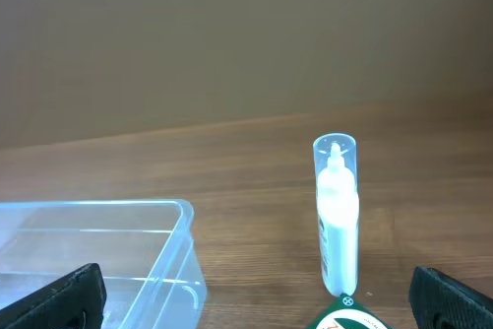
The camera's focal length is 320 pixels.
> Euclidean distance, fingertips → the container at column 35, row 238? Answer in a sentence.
I estimate 324 mm.
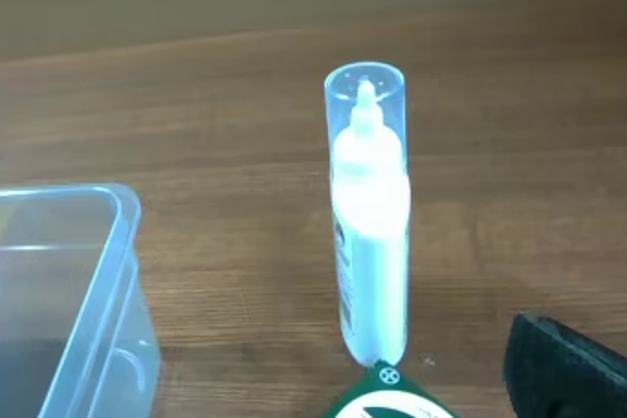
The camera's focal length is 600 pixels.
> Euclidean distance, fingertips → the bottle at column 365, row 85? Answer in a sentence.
I estimate 135 mm.
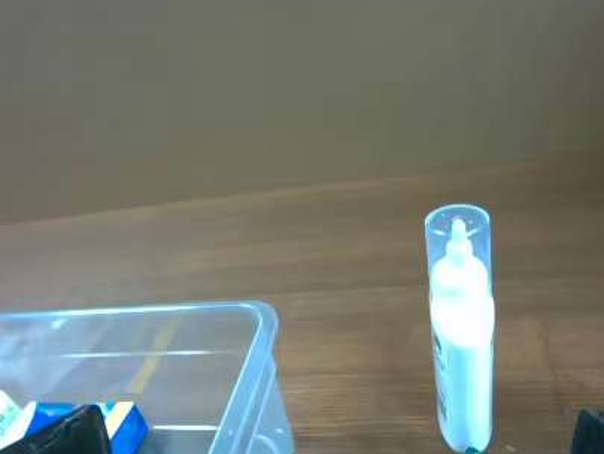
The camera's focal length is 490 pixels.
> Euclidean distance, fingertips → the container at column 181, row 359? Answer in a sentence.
I estimate 225 mm.
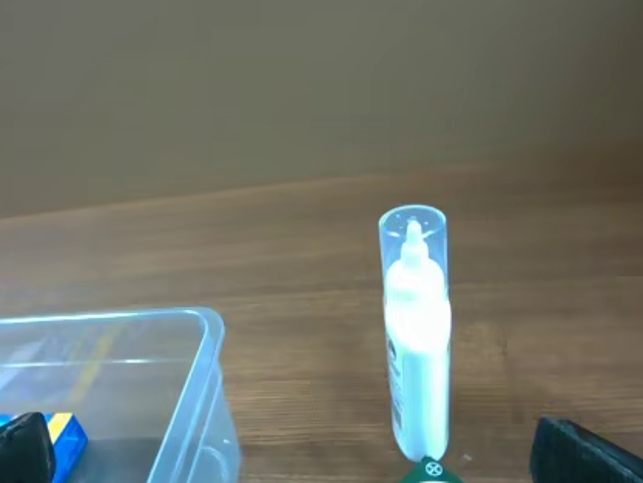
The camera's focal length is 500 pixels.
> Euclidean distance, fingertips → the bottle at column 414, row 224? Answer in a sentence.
I estimate 134 mm.
